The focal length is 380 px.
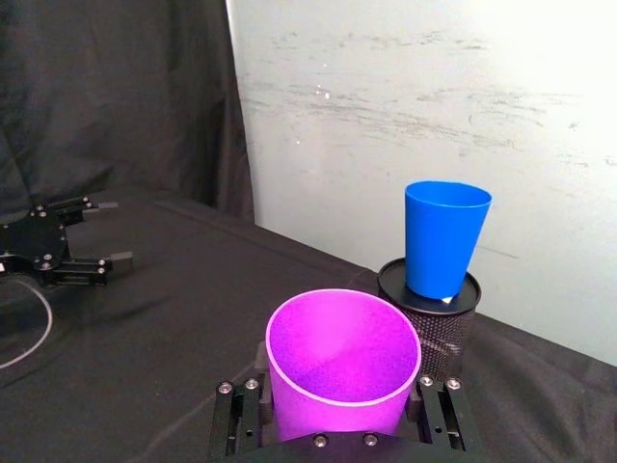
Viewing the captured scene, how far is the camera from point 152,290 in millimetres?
474

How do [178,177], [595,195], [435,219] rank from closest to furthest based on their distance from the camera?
1. [435,219]
2. [595,195]
3. [178,177]

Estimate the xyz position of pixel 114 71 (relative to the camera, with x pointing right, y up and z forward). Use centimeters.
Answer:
(-38.1, 31.6, 74.1)

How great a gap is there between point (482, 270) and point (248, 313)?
0.474 m

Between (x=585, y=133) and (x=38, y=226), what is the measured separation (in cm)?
67.7

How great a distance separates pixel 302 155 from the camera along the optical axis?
911mm

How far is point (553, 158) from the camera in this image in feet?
1.850

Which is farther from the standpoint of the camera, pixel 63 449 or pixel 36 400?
pixel 36 400

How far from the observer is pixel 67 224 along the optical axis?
39.0cm

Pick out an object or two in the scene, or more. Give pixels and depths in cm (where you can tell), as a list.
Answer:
- purple cup (343, 361)
- blue cup (443, 239): 27.4 cm

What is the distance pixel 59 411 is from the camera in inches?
12.48

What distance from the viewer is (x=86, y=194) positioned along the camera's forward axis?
77.6 cm

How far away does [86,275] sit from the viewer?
343mm

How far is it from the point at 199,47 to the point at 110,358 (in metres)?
0.714

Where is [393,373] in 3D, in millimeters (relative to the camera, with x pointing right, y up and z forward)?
(34, -56, 150)

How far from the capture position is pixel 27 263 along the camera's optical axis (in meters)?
0.327

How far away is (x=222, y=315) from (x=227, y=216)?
0.280 m

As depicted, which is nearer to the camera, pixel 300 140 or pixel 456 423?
pixel 456 423
